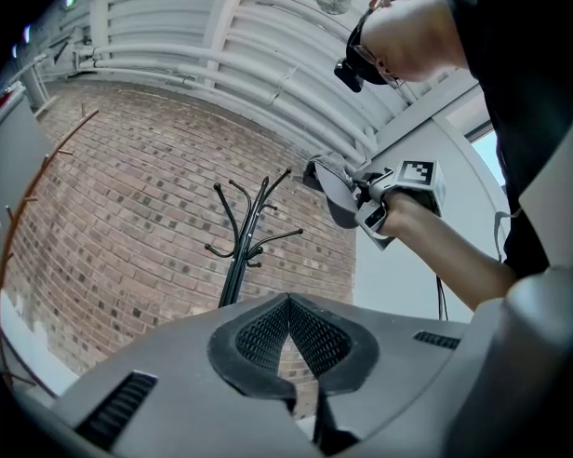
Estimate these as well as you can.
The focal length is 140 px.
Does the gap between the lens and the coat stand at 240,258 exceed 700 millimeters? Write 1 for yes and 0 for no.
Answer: 0
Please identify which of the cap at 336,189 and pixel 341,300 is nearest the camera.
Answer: The cap at 336,189
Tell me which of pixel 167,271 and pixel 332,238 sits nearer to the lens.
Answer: Pixel 167,271
